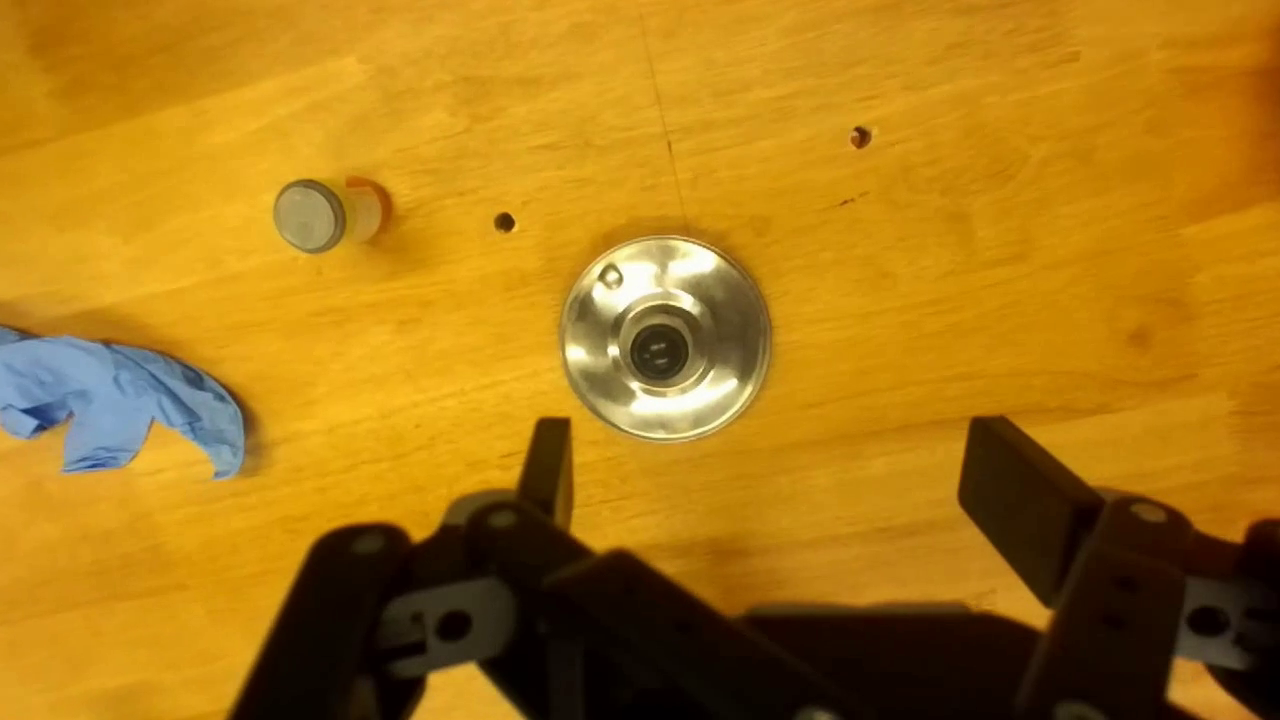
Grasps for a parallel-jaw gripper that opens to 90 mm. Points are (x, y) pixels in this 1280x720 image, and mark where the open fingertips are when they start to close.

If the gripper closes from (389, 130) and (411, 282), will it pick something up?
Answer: No

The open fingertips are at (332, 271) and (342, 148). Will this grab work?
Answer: Yes

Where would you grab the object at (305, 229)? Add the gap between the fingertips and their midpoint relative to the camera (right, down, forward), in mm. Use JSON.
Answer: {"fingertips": [[333, 151], [354, 271]], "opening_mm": 50, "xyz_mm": [-126, -64, 311]}

